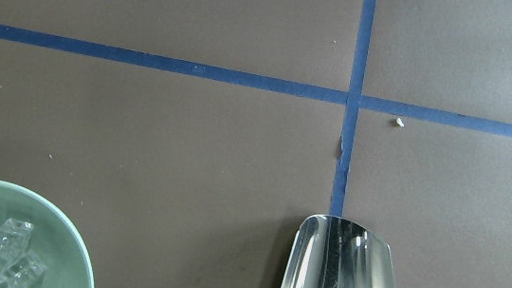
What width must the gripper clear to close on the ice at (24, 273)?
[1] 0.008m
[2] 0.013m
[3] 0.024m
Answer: 3
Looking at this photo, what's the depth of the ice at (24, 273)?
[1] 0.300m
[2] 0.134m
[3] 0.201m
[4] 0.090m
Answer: 1
